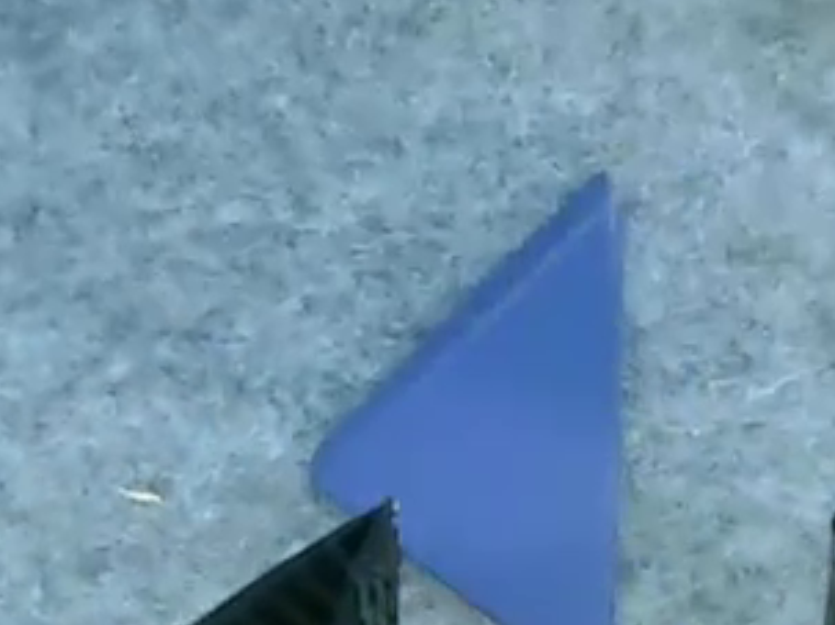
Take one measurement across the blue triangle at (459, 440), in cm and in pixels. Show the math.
Actual size: about 3.3 cm
Edges: (323, 440), (618, 440)
Size in the image = 618 - 323 = 295 px
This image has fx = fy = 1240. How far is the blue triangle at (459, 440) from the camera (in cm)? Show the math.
Distance = focal length * actual size / size in the image = 1240 * 3.3 / 295 = 13.9 cm
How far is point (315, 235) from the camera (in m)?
0.132
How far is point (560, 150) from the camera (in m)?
0.128
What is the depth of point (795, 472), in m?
0.145
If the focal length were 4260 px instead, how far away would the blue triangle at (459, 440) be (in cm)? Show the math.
Distance = focal length * actual size / size in the image = 4260 * 3.3 / 295 = 47.7 cm
